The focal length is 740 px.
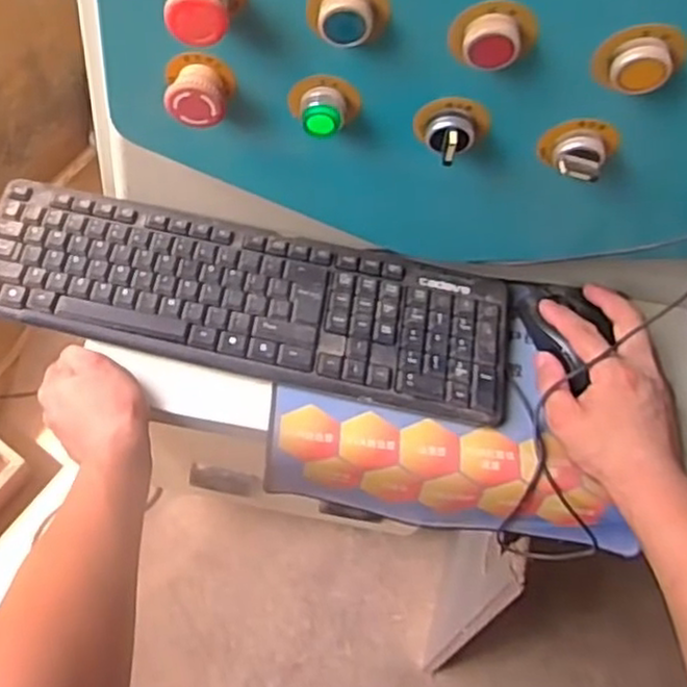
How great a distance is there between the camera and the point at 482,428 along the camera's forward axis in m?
0.598

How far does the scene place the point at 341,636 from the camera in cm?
146.3

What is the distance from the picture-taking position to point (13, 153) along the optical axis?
1.662m

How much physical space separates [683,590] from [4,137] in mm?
1603

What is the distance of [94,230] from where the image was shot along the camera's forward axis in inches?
23.14

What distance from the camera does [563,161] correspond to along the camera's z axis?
18.66 inches

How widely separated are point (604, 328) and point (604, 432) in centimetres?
9.0

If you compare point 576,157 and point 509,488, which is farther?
point 509,488

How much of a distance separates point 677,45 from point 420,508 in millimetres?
367

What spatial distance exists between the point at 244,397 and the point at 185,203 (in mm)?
177

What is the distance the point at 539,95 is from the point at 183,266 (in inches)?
13.23

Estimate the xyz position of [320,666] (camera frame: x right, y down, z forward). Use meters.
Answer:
(-0.059, 0.591, 1.436)

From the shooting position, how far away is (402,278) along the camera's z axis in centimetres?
62.5

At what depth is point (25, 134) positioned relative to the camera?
5.399ft

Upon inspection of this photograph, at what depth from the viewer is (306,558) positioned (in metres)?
1.504

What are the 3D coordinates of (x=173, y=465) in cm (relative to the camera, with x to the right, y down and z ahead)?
(-35.6, 24.4, 148.9)

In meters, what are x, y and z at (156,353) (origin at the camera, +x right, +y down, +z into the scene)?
(-0.149, 0.006, 0.562)

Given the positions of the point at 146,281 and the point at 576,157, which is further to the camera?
the point at 146,281

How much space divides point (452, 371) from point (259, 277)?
0.168m

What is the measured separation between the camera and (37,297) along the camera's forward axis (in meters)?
0.552
